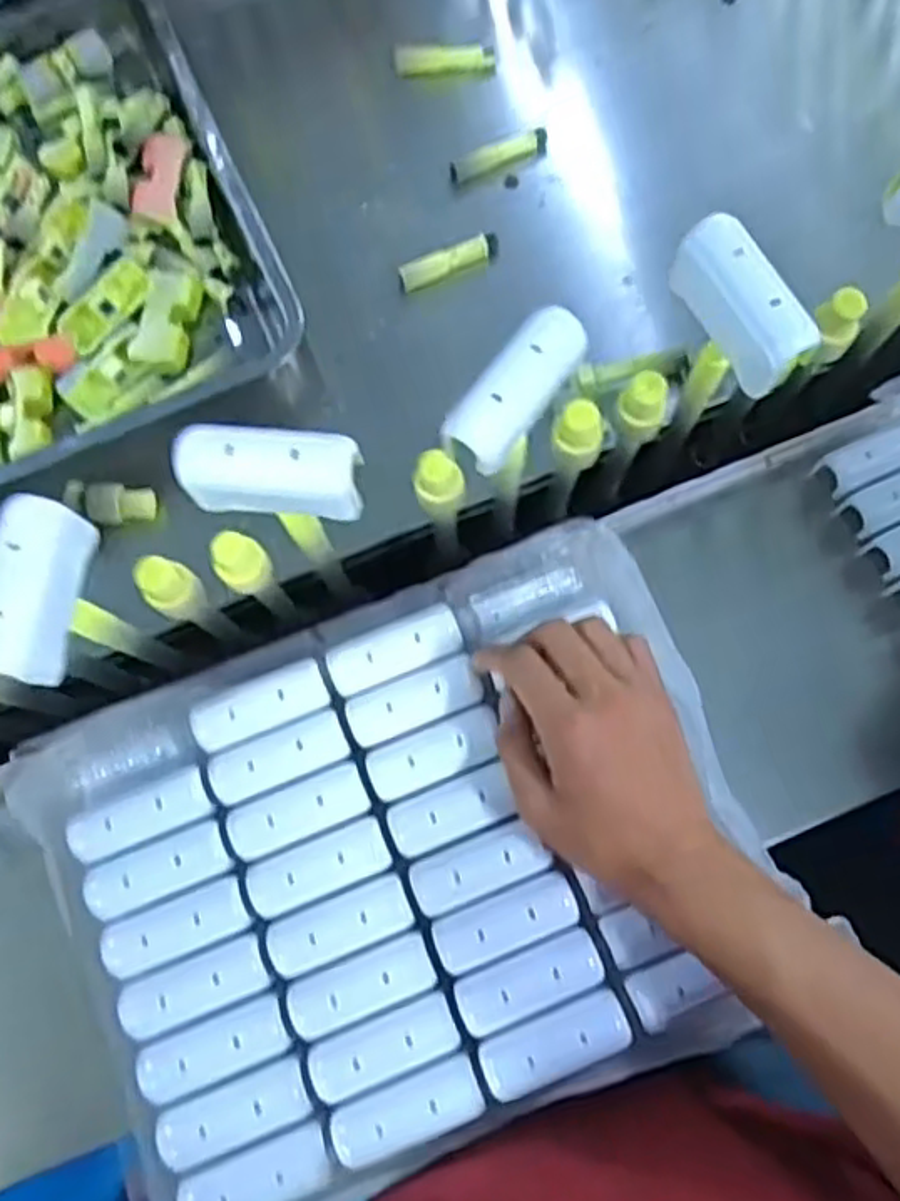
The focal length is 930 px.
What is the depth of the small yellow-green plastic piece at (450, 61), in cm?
75.8
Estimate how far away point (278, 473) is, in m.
0.395
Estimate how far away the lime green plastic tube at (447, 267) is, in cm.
71.0
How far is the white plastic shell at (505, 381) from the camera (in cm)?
41.2
